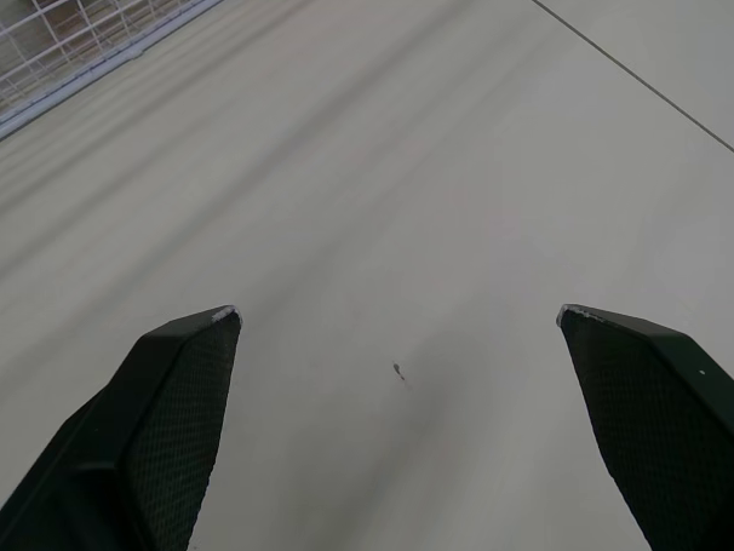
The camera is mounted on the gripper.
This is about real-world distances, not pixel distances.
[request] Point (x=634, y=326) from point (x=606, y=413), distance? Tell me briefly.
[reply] About 18 millimeters, straight-line.
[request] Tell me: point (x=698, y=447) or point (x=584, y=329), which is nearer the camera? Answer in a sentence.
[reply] Point (x=698, y=447) is nearer.
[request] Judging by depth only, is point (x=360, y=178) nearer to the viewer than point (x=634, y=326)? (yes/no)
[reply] No
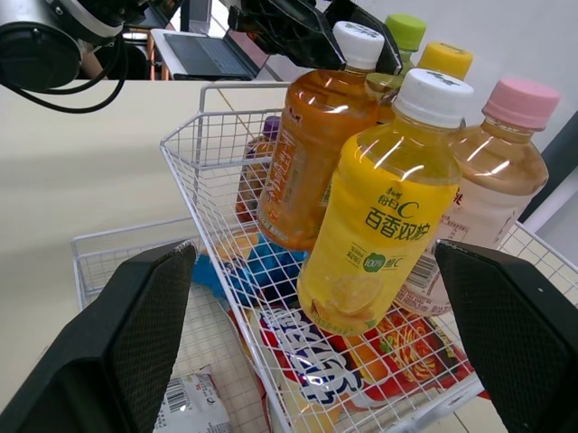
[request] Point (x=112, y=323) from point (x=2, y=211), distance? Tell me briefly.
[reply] About 464 millimeters, straight-line.
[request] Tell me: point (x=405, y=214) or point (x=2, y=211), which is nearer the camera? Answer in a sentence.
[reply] Point (x=405, y=214) is nearer.
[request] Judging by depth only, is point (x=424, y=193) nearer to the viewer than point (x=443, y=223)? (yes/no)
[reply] Yes
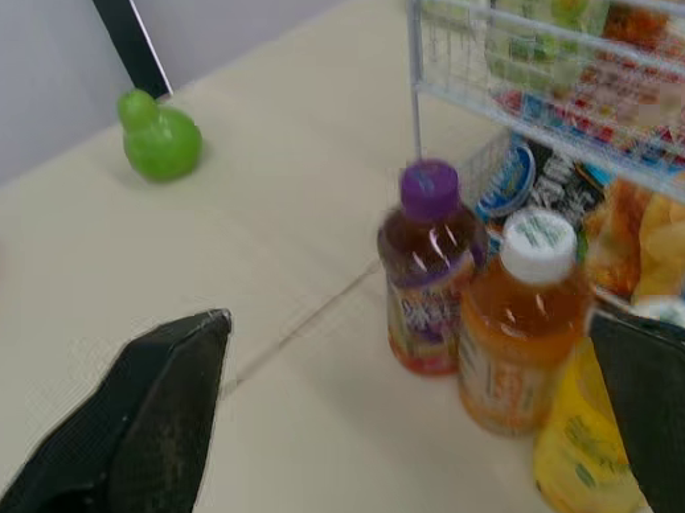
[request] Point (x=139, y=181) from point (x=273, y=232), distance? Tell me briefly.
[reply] About 174 millimeters, straight-line.
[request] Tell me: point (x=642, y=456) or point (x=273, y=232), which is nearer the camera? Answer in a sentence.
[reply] Point (x=642, y=456) is nearer.
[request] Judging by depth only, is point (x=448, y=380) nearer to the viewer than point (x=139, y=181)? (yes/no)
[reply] Yes
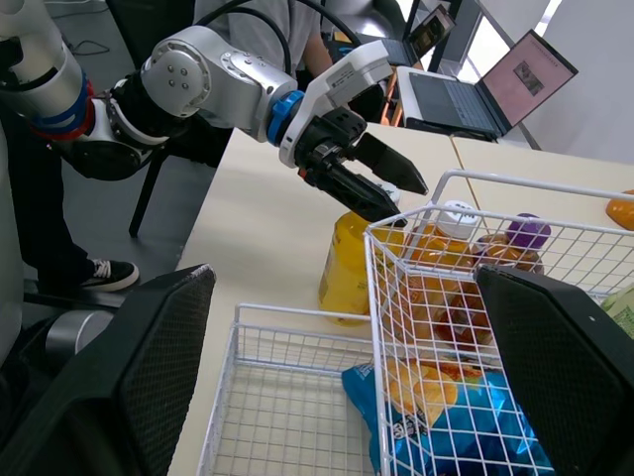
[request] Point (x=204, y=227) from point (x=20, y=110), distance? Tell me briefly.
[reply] About 205 millimeters, straight-line.
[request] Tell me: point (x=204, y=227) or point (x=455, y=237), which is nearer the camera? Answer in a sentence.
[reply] Point (x=455, y=237) is nearer.
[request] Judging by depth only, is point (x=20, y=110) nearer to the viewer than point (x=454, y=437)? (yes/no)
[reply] No
